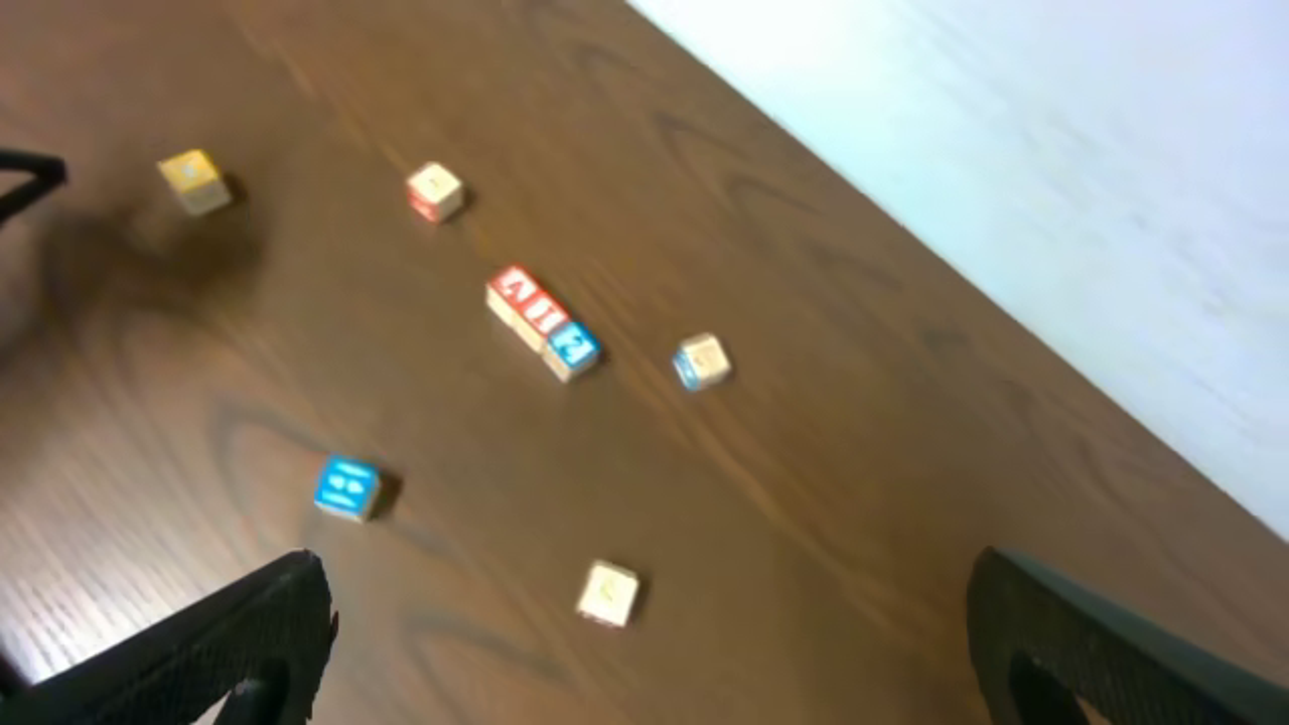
gripper opening for the white block at column 611, row 591: 32 millimeters.
